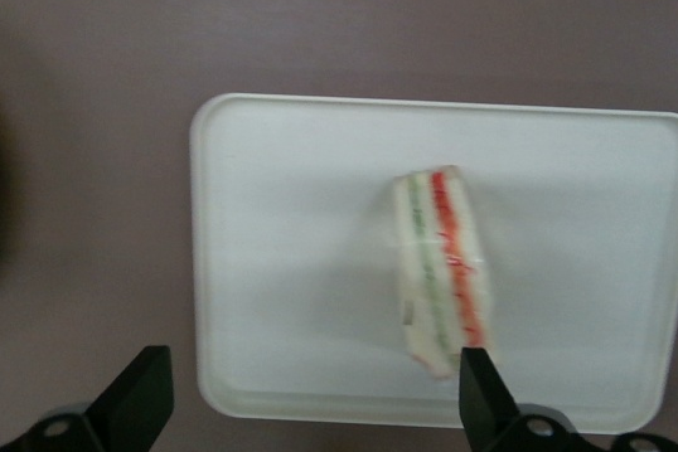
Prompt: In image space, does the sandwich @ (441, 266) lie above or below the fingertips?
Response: above

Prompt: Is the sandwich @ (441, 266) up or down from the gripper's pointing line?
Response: down

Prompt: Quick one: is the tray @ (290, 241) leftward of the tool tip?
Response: yes

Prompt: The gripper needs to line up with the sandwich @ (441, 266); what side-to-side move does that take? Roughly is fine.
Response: 70 mm to the right

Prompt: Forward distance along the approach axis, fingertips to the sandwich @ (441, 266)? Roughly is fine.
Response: 162 mm

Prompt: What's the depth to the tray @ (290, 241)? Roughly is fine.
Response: 385 mm

